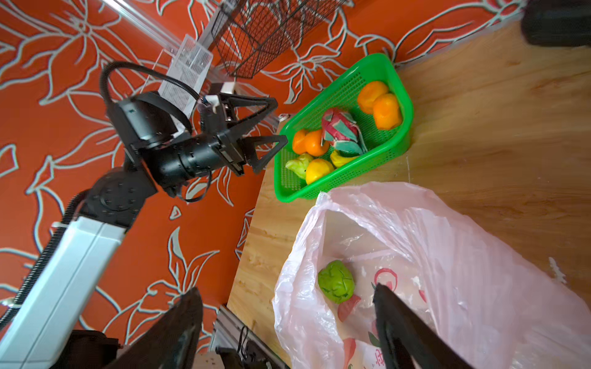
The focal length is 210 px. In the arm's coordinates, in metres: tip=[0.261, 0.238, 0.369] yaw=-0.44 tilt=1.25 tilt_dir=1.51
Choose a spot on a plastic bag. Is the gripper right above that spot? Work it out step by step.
Plastic bag: pixel (503, 314)
Going straight down, the gripper lands at: (471, 320)
Offset right in the picture ≈ 0.057 m
Offset up in the picture ≈ -0.003 m
Picture right, in the arm's axes = (cos(yaw), sin(yaw)) = (cos(-0.44), sin(-0.44)) = (0.905, -0.426)
Picture up, in the arm's axes = (-sin(yaw), cos(yaw)) = (0.426, 0.905)
Move = offset right × picture right + offset up × picture up = 0.057 × (0.905, -0.426) + (-0.003) × (0.426, 0.905) = (0.050, -0.027) m
New position = tip + move = (0.261, 0.238) + (0.050, -0.027) = (0.311, 0.211) m
Length of the move = √(0.050² + (-0.027)²) = 0.057 m
Lined up (within 0.02 m)? 0.057 ≥ 0.02, so no
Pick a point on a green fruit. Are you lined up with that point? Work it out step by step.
Green fruit: pixel (335, 277)
Going straight down, the gripper lands at: (471, 320)
Offset right in the picture ≈ -0.170 m
Offset up in the picture ≈ 0.069 m
Picture right, in the arm's axes = (cos(yaw), sin(yaw)) = (cos(-0.44), sin(-0.44)) = (0.905, -0.426)
Picture up, in the arm's axes = (-sin(yaw), cos(yaw)) = (0.426, 0.905)
Move = offset right × picture right + offset up × picture up = -0.170 × (0.905, -0.426) + 0.069 × (0.426, 0.905) = (-0.124, 0.135) m
New position = tip + move = (0.261, 0.238) + (-0.124, 0.135) = (0.137, 0.373) m
Length of the move = √((-0.124)² + 0.135²) = 0.183 m
Lined up (within 0.02 m)? 0.183 ≥ 0.02, so no
